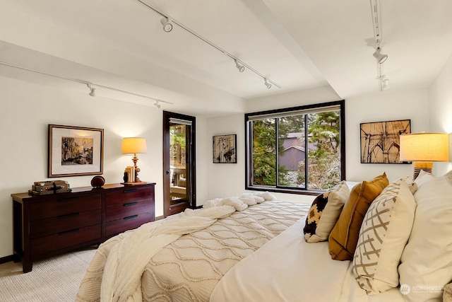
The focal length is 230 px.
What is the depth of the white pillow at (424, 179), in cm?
166.9
